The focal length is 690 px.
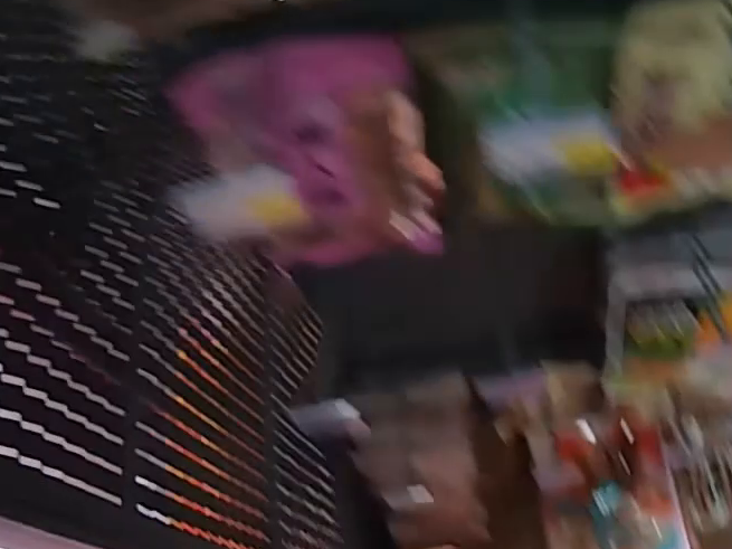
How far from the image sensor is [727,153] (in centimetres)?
55.3

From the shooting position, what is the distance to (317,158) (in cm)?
55.6

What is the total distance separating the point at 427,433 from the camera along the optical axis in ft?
3.17

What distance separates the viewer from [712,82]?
1.593 feet

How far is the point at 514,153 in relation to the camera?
358 mm

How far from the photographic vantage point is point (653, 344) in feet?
2.37

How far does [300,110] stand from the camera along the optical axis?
0.52 meters

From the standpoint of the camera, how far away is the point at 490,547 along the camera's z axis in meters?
1.16

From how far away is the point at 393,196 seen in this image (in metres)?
0.63
